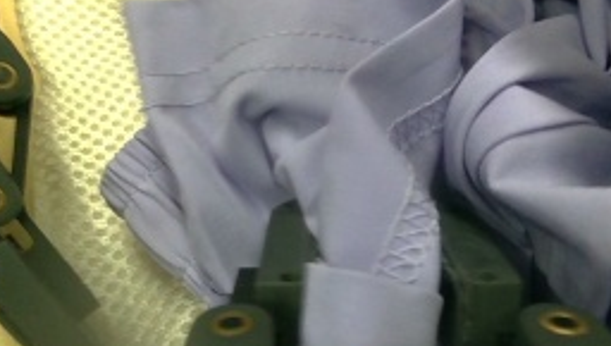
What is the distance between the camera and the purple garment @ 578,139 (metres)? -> 0.082 metres
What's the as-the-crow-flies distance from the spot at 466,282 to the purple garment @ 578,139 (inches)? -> 1.3 inches
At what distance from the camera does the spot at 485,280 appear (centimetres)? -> 7.1 centimetres
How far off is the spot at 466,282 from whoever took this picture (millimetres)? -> 70 millimetres
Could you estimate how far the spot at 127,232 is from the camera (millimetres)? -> 135 millimetres
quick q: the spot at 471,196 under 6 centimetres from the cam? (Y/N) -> N
